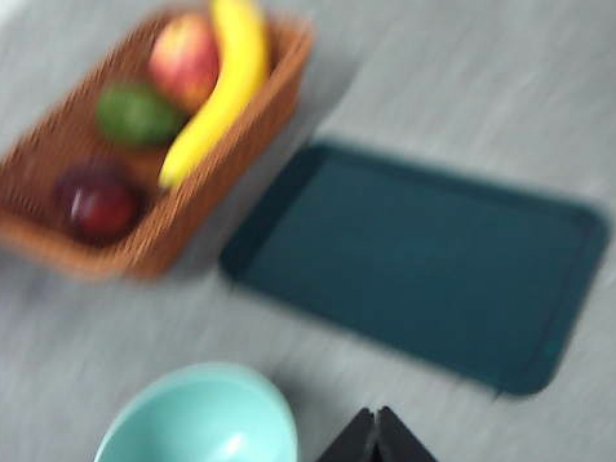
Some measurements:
Q1. Seen from the wrist camera, is moving the dark teal tray near (464, 272) toward the teal bowl near (195, 460) a move to the right or to the left?
A1. left

Q2. Considering only the vertical axis of the image, is the teal bowl near (195, 460) down or up from the dark teal tray near (464, 272)?
A2. down

